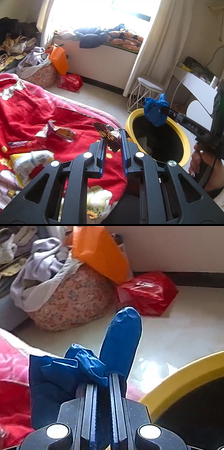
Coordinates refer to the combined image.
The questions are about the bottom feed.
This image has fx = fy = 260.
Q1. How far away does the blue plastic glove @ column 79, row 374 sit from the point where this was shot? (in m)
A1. 0.124 m

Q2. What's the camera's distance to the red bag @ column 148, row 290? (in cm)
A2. 143.8 cm

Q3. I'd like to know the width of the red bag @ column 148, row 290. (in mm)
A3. 362 mm

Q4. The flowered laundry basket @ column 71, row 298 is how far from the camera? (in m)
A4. 1.488 m

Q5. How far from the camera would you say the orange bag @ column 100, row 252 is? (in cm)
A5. 148.1 cm

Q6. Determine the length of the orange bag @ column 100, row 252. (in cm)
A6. 43.0 cm

